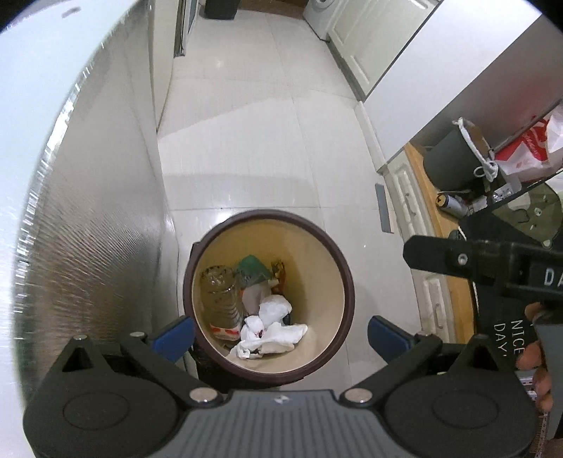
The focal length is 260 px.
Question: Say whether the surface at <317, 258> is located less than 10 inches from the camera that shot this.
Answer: no

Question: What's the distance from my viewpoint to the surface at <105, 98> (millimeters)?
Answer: 155

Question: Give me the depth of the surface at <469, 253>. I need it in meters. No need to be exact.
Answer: 0.10

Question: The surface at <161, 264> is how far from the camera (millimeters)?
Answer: 504

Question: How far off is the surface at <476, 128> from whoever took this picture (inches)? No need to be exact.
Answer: 30

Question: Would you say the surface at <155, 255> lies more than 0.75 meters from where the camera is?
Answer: no

